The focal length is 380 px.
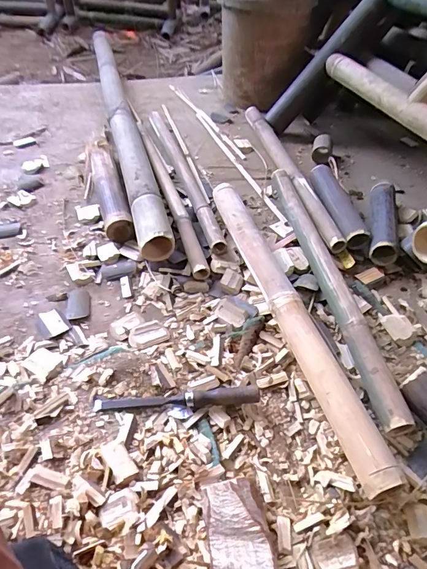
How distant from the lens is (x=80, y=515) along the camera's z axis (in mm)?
469

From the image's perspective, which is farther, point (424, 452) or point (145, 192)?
point (145, 192)

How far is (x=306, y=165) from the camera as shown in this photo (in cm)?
106.1

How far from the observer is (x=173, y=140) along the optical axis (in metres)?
1.07

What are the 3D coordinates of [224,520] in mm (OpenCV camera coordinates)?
(13, 267, 433)

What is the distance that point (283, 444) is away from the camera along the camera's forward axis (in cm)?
54.9

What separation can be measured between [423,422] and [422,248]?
0.25m

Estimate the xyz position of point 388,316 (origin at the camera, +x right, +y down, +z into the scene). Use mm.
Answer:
(318, 59, 702)

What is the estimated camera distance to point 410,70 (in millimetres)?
1244

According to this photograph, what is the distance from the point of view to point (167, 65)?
2041mm

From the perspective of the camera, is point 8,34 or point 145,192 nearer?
point 145,192

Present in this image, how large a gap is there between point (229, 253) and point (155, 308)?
0.654 feet

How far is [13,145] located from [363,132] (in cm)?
102.8

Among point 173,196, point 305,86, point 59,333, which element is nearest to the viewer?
point 59,333

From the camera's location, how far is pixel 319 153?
3.460ft

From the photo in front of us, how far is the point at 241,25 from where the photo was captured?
1.07m

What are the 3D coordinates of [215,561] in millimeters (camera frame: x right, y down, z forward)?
(2, 302, 420)

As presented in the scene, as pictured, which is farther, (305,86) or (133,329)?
(305,86)

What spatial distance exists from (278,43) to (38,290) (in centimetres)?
100.4

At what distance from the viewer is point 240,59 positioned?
116.8 cm

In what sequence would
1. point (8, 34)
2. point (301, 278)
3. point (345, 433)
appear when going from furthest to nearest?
point (8, 34) > point (301, 278) > point (345, 433)

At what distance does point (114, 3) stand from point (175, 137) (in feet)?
4.85

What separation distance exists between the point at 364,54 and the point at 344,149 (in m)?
0.26
